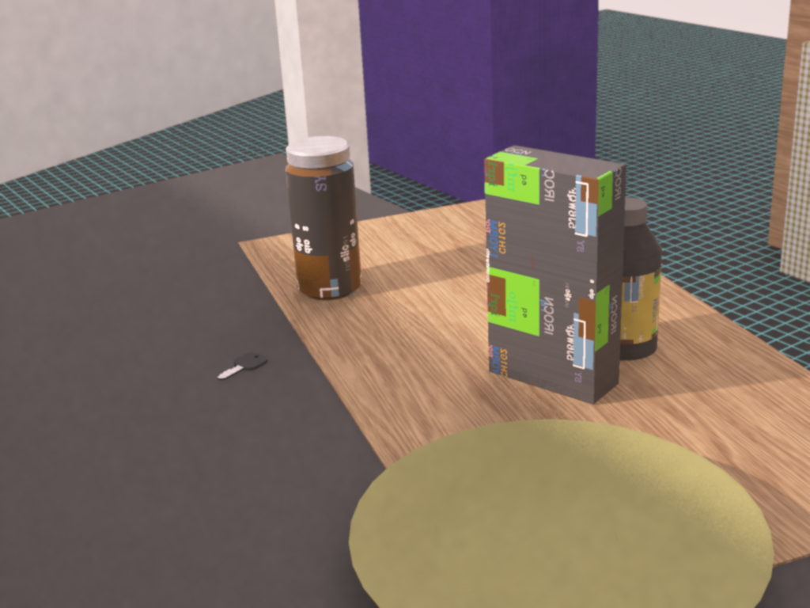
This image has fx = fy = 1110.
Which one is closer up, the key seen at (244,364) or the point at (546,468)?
The point at (546,468) is closer.

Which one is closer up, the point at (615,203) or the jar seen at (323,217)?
The point at (615,203) is closer.

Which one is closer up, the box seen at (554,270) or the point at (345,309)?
The box seen at (554,270) is closer.

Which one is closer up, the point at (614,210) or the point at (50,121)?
The point at (614,210) is closer.

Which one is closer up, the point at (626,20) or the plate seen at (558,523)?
The plate seen at (558,523) is closer.

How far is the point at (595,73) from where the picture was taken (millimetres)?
The camera is 3749mm from the point at (595,73).

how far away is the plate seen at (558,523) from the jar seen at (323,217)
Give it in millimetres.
The distance is about 402mm.

